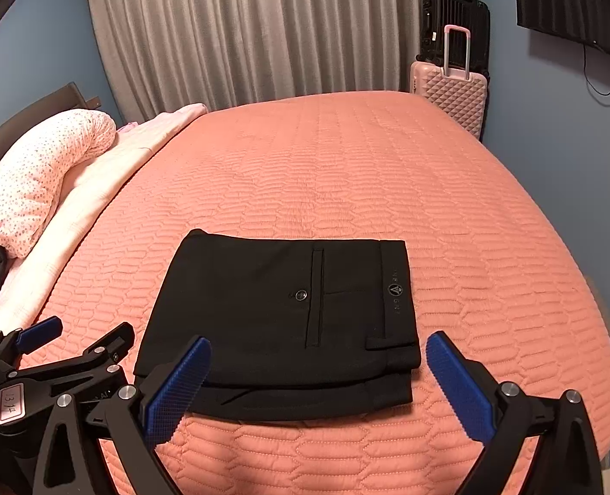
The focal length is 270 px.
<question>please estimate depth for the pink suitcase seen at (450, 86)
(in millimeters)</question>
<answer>1136 mm</answer>
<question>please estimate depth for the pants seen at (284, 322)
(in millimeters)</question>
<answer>286 mm</answer>
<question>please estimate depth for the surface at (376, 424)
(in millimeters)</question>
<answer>206 mm</answer>
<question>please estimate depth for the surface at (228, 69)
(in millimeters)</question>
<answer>1439 mm</answer>
